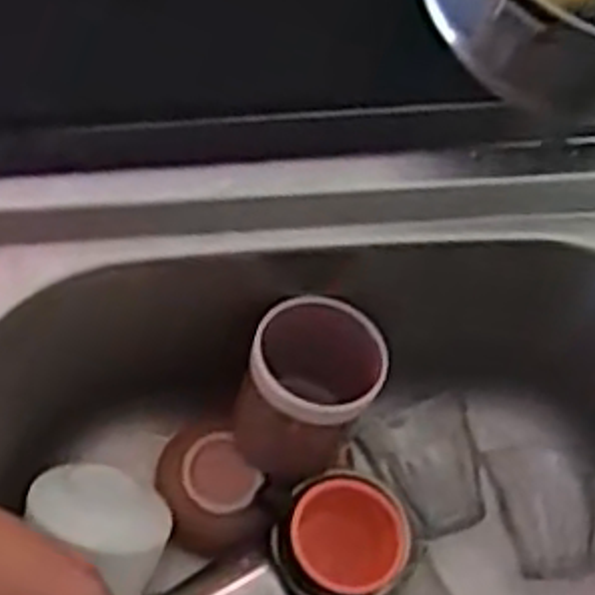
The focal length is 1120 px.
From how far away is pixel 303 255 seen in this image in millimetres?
570

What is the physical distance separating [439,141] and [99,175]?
167 millimetres

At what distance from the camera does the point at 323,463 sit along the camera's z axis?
24.37 inches

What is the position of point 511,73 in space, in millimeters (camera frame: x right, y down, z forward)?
(94, -97, 519)

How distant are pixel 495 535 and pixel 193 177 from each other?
283 mm

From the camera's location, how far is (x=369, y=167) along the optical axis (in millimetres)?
565

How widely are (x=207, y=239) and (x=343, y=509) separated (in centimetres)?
17.2

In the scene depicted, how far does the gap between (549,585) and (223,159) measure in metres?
0.320

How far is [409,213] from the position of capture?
568 mm

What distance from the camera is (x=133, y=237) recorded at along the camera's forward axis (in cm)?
55.6

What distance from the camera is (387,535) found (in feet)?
2.030

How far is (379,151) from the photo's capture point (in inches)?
22.51

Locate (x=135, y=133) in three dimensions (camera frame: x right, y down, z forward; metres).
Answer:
(-0.079, -0.079, 0.555)

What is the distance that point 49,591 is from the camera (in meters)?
0.432

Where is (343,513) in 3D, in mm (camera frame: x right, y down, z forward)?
(26, 121, 621)

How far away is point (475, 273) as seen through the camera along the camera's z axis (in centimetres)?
59.2

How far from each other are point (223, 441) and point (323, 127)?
0.182 m

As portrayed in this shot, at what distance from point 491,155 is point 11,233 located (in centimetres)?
23.8
